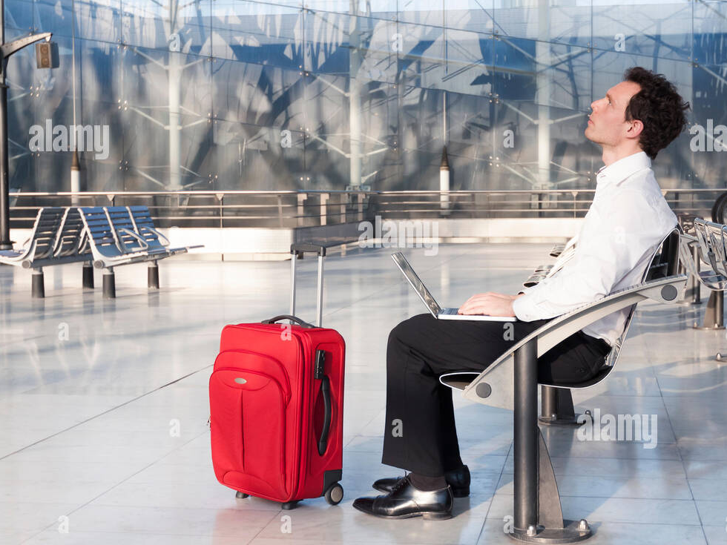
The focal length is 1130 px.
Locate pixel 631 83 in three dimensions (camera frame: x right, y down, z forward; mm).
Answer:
(766, -540, 3204)

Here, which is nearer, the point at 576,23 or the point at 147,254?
the point at 147,254

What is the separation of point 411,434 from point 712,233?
116 centimetres

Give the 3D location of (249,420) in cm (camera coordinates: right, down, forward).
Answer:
(-33, 43, 331)

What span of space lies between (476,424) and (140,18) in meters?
24.3

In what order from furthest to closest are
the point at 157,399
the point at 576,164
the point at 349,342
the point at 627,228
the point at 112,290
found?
the point at 576,164 → the point at 112,290 → the point at 349,342 → the point at 157,399 → the point at 627,228

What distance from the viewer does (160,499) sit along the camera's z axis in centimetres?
346

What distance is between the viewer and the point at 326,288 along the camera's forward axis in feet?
36.0

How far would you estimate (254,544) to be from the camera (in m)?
2.99

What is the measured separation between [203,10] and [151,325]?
20559mm

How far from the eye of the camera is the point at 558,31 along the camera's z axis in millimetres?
26564

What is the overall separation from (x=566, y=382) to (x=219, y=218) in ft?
47.9

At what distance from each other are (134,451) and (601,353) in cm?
183

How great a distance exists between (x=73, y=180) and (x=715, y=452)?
25.0 m

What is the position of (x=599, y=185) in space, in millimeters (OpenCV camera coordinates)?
(654, -240, 3108)

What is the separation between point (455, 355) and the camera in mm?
3131

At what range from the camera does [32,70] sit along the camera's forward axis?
92.1ft

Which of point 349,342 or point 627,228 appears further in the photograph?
point 349,342

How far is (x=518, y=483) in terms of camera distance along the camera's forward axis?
9.87 feet

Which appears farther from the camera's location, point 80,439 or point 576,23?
point 576,23

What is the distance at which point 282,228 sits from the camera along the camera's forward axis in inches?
655

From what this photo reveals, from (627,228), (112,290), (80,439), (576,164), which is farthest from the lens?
(576,164)

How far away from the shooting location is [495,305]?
3.07 m
